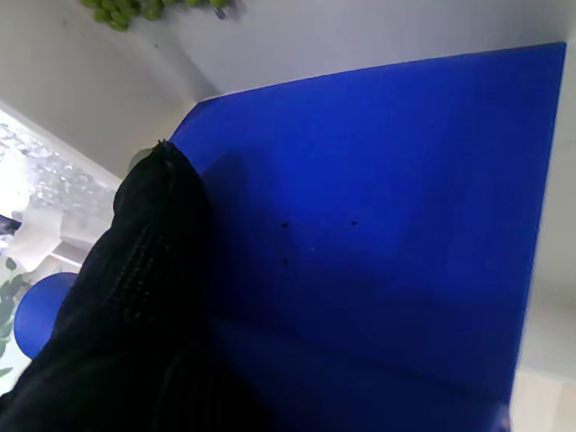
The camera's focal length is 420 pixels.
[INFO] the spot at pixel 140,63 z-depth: 15.0 cm
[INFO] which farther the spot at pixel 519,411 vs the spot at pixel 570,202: The spot at pixel 519,411
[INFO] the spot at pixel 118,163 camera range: 14.9 cm
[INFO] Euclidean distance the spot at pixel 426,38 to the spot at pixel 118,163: 10.7 cm
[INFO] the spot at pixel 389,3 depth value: 10.2 cm
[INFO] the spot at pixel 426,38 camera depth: 10.7 cm
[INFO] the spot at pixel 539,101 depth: 8.9 cm
